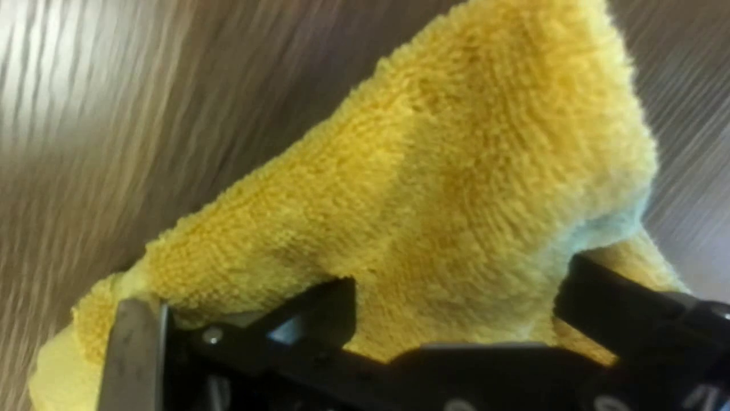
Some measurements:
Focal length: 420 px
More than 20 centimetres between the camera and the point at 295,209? no
